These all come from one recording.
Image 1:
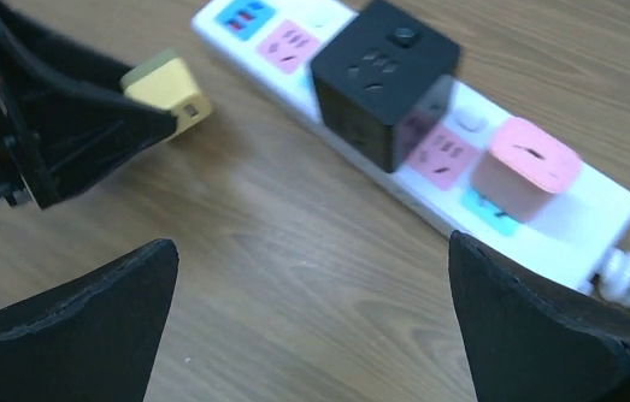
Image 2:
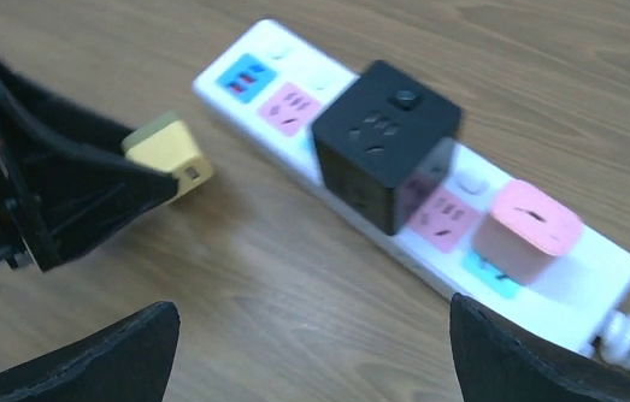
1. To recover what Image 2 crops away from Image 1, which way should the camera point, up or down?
down
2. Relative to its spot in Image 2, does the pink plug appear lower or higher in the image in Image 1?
higher
